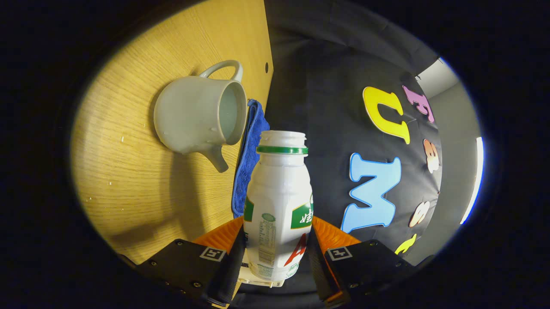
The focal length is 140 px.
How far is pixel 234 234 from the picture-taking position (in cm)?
9.1

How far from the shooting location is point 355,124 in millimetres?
465

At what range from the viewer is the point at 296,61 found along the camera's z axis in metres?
0.56

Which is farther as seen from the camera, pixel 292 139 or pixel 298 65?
pixel 298 65

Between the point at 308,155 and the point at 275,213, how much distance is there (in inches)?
16.56

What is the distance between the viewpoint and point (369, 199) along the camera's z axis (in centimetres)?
42.0

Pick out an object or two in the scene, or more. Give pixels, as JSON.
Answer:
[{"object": "open teapot", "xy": [197, 113]}, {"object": "table", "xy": [129, 171]}]

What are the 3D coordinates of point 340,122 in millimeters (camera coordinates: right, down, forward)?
(249, -156, 477)

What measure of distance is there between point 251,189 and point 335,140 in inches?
18.01

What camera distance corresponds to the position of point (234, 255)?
2.65 inches

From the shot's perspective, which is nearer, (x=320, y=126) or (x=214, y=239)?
(x=214, y=239)

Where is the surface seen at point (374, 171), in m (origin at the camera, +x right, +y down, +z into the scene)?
(0.381, 0.062, 0.428)

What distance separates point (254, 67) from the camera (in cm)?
38.5

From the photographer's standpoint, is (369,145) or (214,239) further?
(369,145)

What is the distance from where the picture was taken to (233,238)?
0.281 feet

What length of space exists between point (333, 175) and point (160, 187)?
48.3 cm

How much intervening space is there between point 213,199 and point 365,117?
0.62 metres

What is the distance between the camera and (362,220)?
1.369 feet
